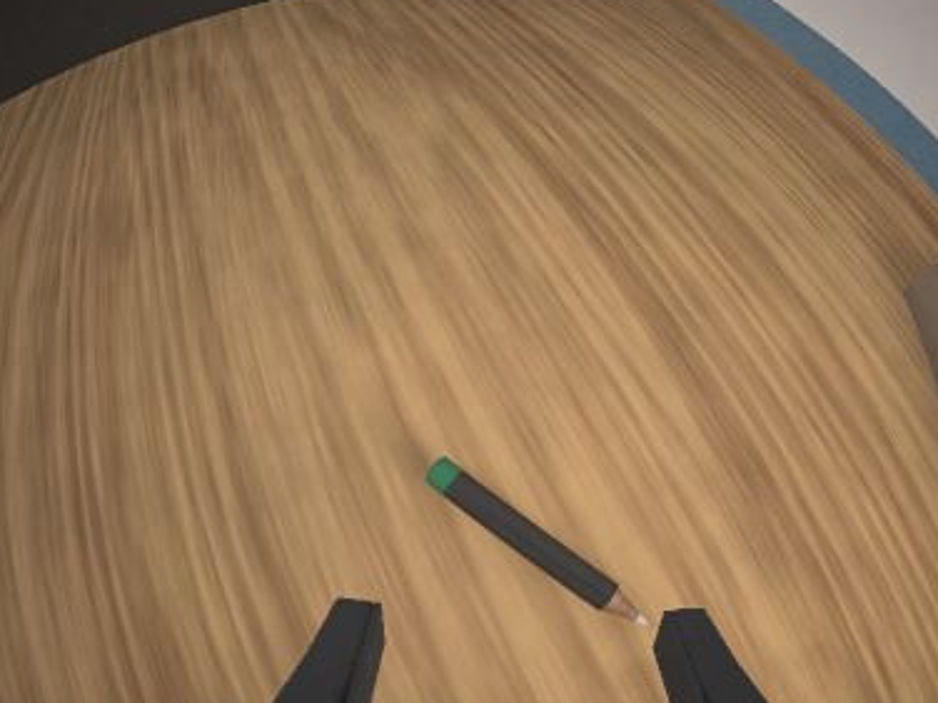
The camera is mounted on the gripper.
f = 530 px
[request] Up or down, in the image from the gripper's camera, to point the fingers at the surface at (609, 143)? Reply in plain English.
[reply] Nudge it up.
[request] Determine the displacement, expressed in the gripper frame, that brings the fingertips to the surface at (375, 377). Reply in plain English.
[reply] Approximately 6.1 centimetres to the left, 1.7 centimetres up and 13.8 centimetres forward.
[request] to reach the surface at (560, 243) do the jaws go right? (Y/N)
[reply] Y.
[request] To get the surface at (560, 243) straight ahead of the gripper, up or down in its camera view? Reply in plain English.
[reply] Up, toward the surface at (560, 243).
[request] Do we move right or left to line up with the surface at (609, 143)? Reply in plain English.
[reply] Hmm, right.
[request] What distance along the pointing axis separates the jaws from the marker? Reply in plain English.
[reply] 8.2 centimetres.
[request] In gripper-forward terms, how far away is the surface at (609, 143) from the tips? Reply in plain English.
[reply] 29.2 centimetres in the pointing direction.
